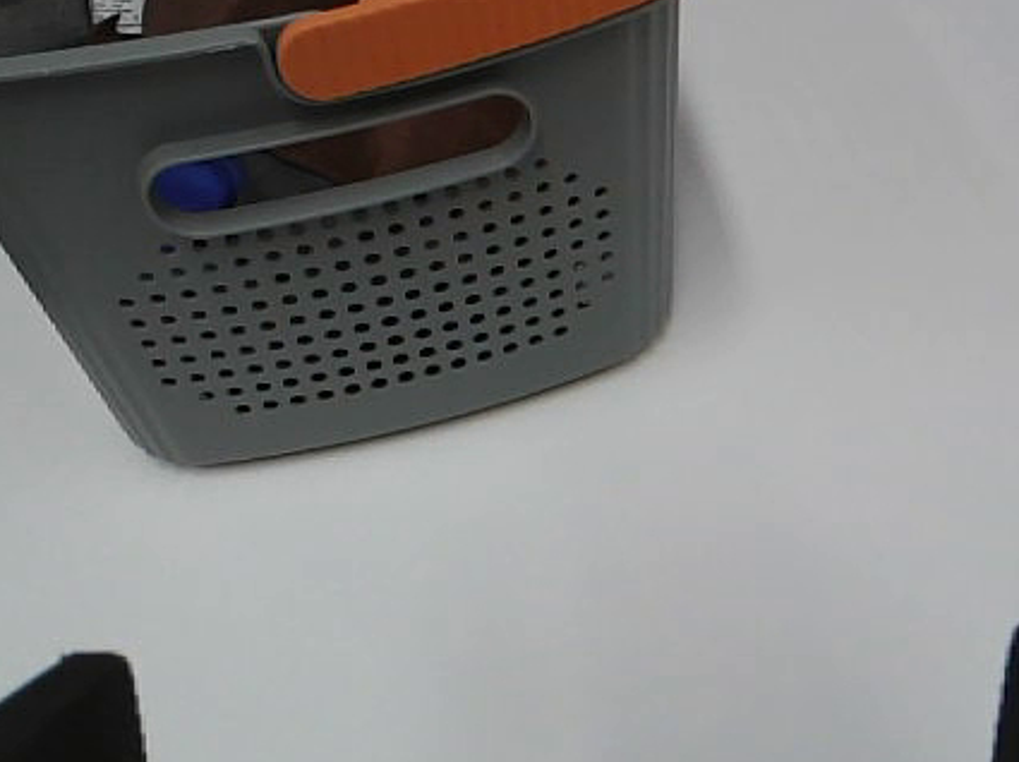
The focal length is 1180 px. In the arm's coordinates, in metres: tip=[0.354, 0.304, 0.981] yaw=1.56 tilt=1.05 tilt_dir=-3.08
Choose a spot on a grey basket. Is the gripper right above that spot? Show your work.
Grey basket: pixel (396, 295)
Going straight down, the gripper lands: below the image
Error right in the image ≈ -0.074 m
Error up in the image ≈ 0.240 m
Image right, in the arm's axes = (cos(yaw), sin(yaw)) = (cos(1.56), sin(1.56)) = (0.011, 1.000)
Image up, in the arm's axes = (-sin(yaw), cos(yaw)) = (-1.000, 0.011)
Move = error right × image right + error up × image up = -0.074 × (0.011, 1.000) + 0.240 × (-1.000, 0.011) = (-0.241, -0.071) m
New position = tip + move = (0.354, 0.304) + (-0.241, -0.071) = (0.113, 0.233) m
Distance to move = √((-0.241)² + (-0.071)²) = 0.251 m
Lined up (within 0.02 m)? 0.251 ≥ 0.02, so no
